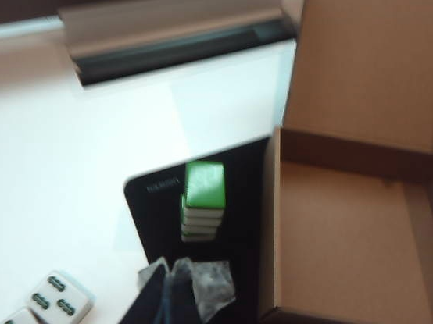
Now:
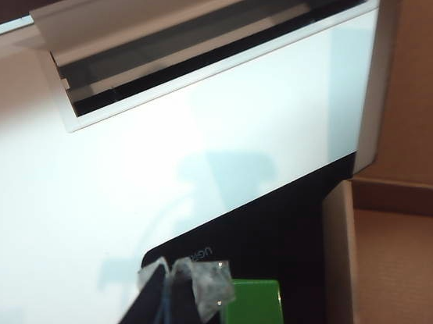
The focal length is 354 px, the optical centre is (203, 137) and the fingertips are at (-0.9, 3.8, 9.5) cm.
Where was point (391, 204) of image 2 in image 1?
[310, 155]
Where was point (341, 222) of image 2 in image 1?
[272, 155]
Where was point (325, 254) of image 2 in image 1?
[262, 188]
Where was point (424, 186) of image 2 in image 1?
[331, 133]
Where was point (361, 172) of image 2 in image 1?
[286, 119]
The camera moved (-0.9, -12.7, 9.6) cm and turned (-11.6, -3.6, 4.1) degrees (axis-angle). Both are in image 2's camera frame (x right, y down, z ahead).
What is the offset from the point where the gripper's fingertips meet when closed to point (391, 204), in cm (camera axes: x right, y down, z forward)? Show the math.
Same point in image 1: (310, 155)
Lens distortion: small
With the camera's turn undone = (310, 155) rotated by (11.6, 3.6, -4.1) degrees = (335, 74)
Shift in y = 74 − 204 = -130 px
Pixels from centre = 74 − 137 = -63 px
Depth = (focal length × move down − pixels from centre × move ahead) / shift = (354 × (-12.7) − (-63) × 9.6) / (-130) = (-4495.8 − (-604.8)) / (-130) = -3891 / (-130) = 29.9 cm
Right of the camera ≈ 15.7 cm
Down from the camera ≈ 5.6 cm
Offset = (right, down, depth) − fingertips = (15.7, 5.6, 29.9) − (-0.9, 3.8, 9.5) = (16.6, 1.8, 20.4) cm
Between the fingers? no
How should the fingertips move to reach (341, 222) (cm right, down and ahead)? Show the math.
Same point in image 1: (272, 155)
Lens distortion: small
With the camera's turn undone = (272, 155) rotated by (11.6, 3.6, -4.1) degrees = (295, 77)
Shift in y = 77 − 222 = -145 px
Pixels from centre = 77 − 137 = -60 px
Depth = (focal length × move down − pixels from centre × move ahead) / shift = (354 × (-12.7) − (-60) × 9.6) / (-145) = (-4495.8 − (-576)) / (-145) = -3919.8 / (-145) = 27.0 cm
Right of the camera = (x − centre x) × depth / focal length = (341 − 203) × 27.0 / 354 = 10.5 cm
Down from the camera = (y − centre y) × depth / focal length = (222 − 137) × 27.0 / 354 = 6.5 cm
Offset = (right, down, depth) − fingertips = (10.5, 6.5, 27.0) − (-0.9, 3.8, 9.5) = (11.4, 2.7, 17.5) cm
Between the fingers? no
